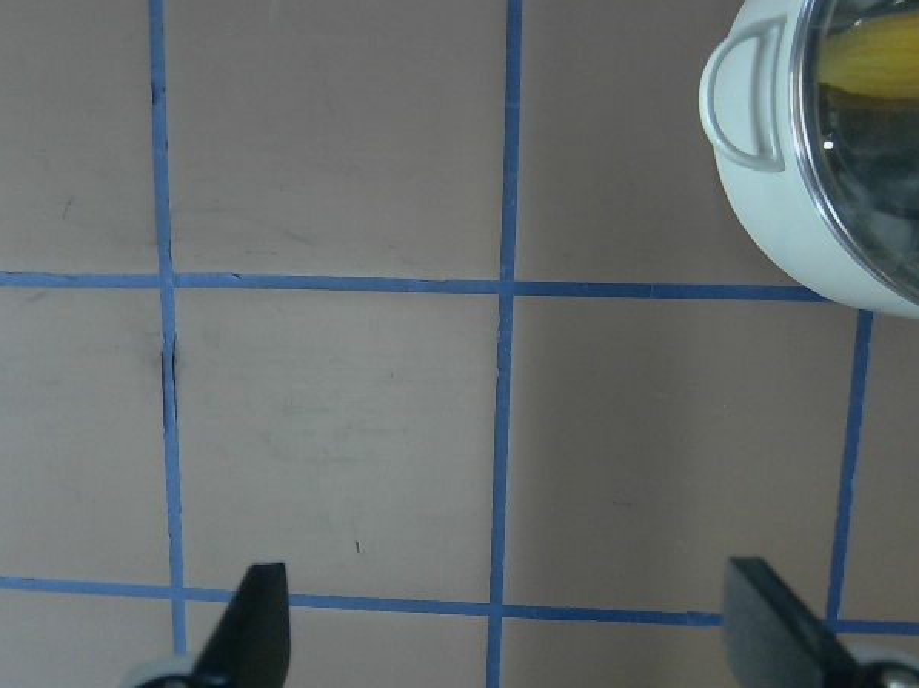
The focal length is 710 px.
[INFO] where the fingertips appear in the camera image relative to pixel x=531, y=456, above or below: below
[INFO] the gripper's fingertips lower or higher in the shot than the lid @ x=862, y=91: lower
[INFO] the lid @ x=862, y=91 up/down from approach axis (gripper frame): 0.16 meters up
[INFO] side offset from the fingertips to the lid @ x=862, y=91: 0.22 meters to the right
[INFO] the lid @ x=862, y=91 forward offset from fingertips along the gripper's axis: 0.25 meters
